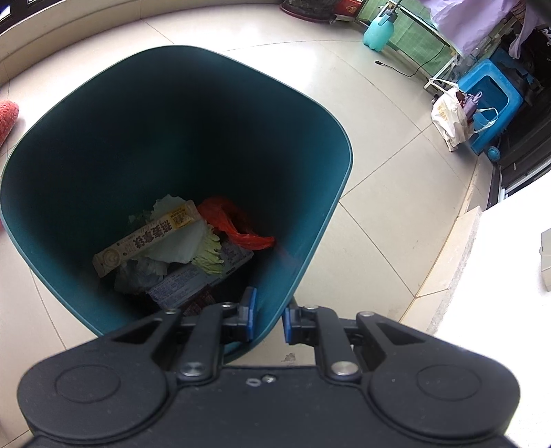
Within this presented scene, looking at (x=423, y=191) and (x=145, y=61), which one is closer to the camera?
(x=145, y=61)

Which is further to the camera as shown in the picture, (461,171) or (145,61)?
(461,171)

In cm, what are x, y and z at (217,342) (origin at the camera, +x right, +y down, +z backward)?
(-1.6, 3.2, -7.1)

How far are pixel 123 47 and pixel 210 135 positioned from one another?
0.725 metres

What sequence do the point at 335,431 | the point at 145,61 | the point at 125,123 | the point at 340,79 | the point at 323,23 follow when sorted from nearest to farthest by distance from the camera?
the point at 335,431 < the point at 145,61 < the point at 125,123 < the point at 340,79 < the point at 323,23

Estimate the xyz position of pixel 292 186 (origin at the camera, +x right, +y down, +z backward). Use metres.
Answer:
(0.022, -0.050, -0.257)

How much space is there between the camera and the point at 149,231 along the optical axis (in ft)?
0.928

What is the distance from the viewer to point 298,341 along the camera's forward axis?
0.094m

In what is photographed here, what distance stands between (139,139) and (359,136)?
598 mm

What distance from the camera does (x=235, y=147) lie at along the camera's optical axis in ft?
0.872

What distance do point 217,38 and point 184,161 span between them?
0.717m

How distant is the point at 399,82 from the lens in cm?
92.4

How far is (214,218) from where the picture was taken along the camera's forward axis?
1.013 ft

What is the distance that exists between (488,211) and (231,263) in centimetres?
69.7

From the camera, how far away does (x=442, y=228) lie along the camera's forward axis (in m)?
0.619

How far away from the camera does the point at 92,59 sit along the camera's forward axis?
511 mm

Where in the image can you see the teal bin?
(320, 220)

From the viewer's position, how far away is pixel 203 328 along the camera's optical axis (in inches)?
3.11
